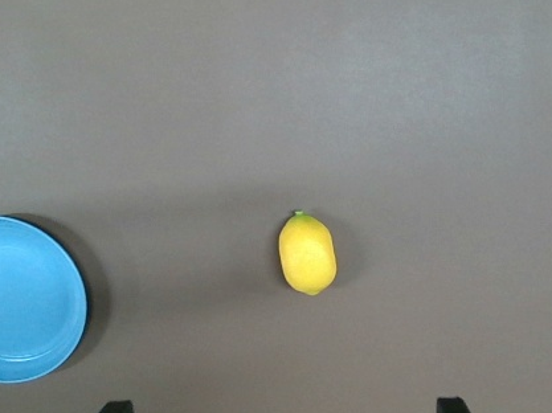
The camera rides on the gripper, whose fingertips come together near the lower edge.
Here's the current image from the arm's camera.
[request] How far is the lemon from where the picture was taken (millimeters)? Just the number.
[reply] 534
